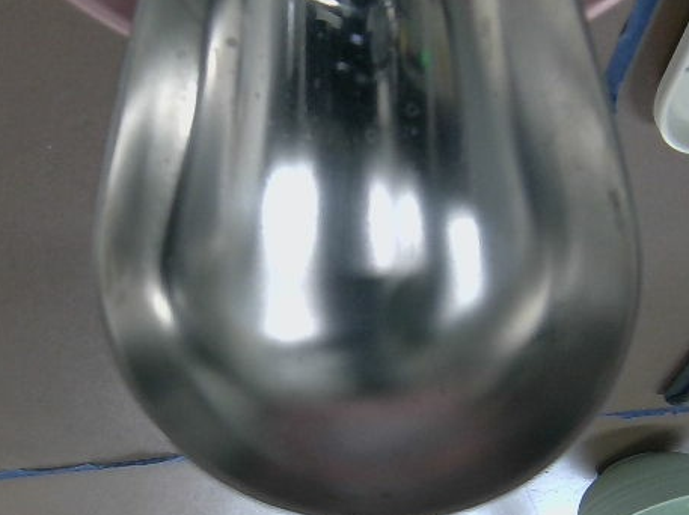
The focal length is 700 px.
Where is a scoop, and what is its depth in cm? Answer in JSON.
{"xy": [367, 234], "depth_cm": 9.5}
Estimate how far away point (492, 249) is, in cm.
10.1
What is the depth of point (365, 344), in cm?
9.8
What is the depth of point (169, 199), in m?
0.101
